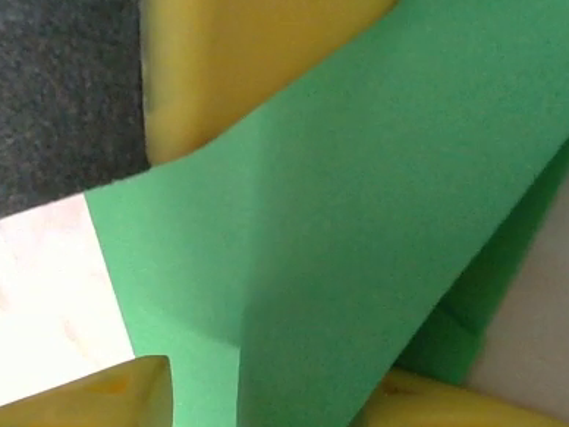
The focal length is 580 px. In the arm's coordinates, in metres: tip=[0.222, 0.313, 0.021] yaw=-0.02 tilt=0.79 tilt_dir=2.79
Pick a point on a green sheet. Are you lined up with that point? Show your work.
Green sheet: at (279, 260)
Where the gripper would land if lowered straight down: (256, 385)
Gap right in the image ≈ -0.002 m
Gap up in the image ≈ 0.018 m
Image right, in the arm's axes = (cos(yaw), sin(yaw)) = (cos(-0.02), sin(-0.02)) = (1.000, -0.020)
Image up, in the arm's axes = (-sin(yaw), cos(yaw)) = (0.020, 1.000)
Move = gap right · image right + gap up · image up = -0.002 · (1.000, -0.020) + 0.018 · (0.020, 1.000) = (-0.002, 0.018) m
New position = tip + move = (0.222, 0.313) + (-0.002, 0.018) = (0.220, 0.331) m
Distance to move = √((-0.002)² + 0.018²) = 0.018 m
Lined up (within 0.02 m)? 0.018 < 0.02, so yes
